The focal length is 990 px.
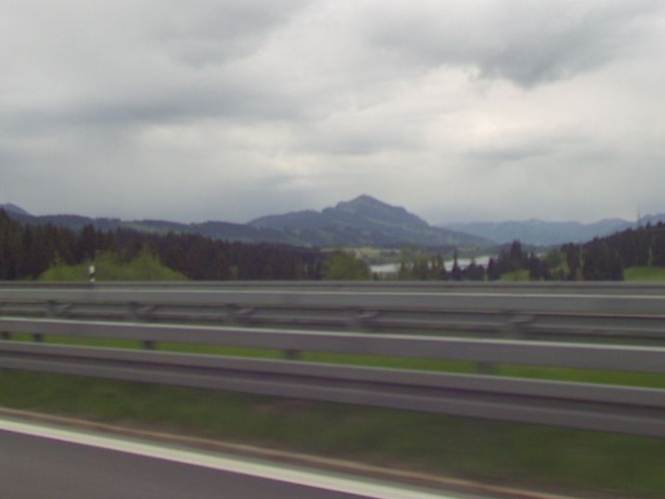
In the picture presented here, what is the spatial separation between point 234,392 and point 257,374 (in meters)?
0.34

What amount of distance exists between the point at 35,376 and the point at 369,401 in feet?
15.3

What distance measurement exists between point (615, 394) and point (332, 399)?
224cm

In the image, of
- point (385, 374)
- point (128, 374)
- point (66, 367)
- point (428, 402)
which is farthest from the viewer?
point (66, 367)

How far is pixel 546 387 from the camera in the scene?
25.9 ft

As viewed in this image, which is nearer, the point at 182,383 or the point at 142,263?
the point at 182,383

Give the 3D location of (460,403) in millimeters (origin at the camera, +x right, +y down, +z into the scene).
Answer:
(937, 1094, 7232)

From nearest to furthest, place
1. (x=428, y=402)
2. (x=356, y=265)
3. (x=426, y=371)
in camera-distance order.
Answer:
(x=428, y=402)
(x=426, y=371)
(x=356, y=265)

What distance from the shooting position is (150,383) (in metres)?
9.45

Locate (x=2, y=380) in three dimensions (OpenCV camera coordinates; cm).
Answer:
(-455, 176, 1351)

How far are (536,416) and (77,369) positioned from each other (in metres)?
5.35

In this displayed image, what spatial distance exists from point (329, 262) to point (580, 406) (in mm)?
33219

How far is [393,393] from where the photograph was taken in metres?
7.69

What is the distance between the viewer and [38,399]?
34.3 ft

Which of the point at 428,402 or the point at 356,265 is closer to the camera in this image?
the point at 428,402

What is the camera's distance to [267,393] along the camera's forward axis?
8.38 meters

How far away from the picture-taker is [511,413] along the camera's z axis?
6.85m

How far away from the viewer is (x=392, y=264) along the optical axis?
3630 centimetres

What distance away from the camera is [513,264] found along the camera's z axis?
1329 inches

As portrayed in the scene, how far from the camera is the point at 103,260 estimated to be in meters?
47.5

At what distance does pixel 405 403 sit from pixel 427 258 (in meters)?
28.6

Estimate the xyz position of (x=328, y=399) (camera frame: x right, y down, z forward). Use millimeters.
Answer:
(-35, 1184, 8026)

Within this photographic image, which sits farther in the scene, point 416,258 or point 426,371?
point 416,258
